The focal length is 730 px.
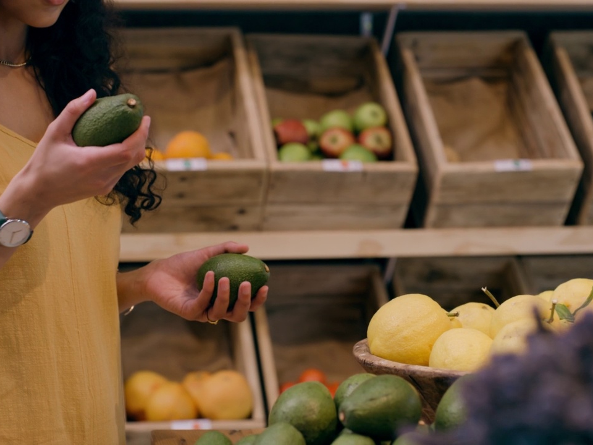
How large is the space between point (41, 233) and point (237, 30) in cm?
159

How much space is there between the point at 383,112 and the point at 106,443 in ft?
5.37

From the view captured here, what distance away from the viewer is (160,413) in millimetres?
2100

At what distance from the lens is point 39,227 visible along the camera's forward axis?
109cm

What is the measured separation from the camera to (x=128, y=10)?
2494 mm

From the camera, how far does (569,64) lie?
101 inches

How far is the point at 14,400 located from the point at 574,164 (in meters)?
1.78

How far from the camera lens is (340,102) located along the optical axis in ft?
8.95

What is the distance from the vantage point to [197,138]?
2.31m

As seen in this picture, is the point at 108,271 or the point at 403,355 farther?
the point at 108,271

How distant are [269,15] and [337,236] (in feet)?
3.12

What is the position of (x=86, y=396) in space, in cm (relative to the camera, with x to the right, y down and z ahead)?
(-33, 28, 115)

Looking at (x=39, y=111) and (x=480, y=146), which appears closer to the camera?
(x=39, y=111)

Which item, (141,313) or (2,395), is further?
(141,313)

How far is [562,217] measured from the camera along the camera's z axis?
234 cm

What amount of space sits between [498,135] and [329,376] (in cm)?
106

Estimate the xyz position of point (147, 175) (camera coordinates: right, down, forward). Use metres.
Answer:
(-0.29, -0.09, 1.40)

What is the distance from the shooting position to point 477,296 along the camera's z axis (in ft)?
8.75

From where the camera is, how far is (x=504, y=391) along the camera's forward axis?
1.49ft

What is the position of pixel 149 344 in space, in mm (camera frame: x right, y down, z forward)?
(-500, 415, 2468)

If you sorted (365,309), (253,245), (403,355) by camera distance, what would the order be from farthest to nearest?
(365,309), (253,245), (403,355)

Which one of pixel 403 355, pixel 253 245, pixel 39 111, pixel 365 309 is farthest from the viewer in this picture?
pixel 365 309

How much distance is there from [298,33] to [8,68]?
1.71 m
